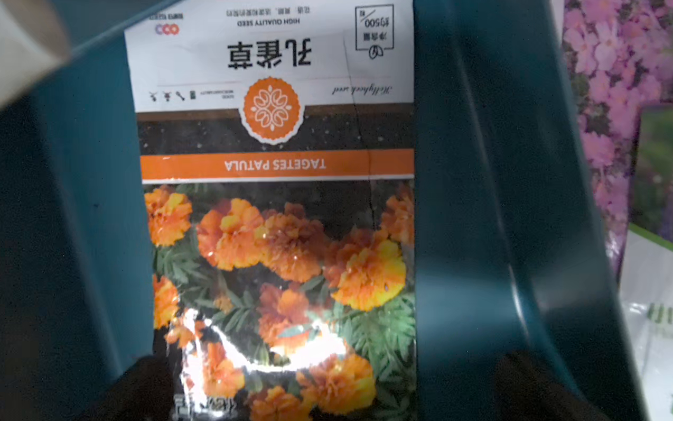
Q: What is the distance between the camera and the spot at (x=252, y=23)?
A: 139 millimetres
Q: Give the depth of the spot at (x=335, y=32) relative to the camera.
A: 139 millimetres
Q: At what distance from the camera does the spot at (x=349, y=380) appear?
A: 154 millimetres
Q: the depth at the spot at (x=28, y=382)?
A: 134 millimetres
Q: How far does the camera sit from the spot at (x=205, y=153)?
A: 146 millimetres
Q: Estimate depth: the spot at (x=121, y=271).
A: 157 millimetres
